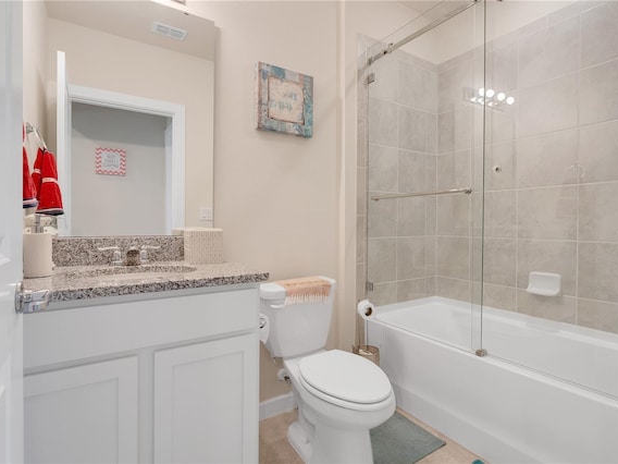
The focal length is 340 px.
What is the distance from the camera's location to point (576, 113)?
1.80 metres

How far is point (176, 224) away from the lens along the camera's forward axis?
166 cm

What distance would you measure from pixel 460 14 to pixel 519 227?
131 cm

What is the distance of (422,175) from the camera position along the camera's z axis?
7.42 feet

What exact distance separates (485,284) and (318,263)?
104cm

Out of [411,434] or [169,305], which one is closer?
[169,305]

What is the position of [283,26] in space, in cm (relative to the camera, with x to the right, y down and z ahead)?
(-15, -117, 193)

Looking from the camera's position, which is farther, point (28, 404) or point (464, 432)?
point (464, 432)

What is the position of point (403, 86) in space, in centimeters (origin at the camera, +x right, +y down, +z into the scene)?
(63, -97, 226)

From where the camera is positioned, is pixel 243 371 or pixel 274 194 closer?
pixel 243 371

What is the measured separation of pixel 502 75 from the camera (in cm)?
204

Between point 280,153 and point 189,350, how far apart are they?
120 centimetres

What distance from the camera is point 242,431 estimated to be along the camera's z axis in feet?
4.05

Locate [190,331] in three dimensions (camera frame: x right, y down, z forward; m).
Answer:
(-0.39, 0.33, 1.13)

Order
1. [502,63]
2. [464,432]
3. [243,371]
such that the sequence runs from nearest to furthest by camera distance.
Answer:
[243,371] < [464,432] < [502,63]

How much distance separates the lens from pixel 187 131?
65.7 inches

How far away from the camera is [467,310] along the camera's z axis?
202cm

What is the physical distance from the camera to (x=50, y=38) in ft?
4.51

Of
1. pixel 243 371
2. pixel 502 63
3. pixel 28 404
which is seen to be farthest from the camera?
pixel 502 63

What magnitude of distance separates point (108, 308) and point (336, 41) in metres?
2.00

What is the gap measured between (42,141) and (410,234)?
201cm

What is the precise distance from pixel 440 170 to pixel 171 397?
1970 mm

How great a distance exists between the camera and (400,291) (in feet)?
7.43
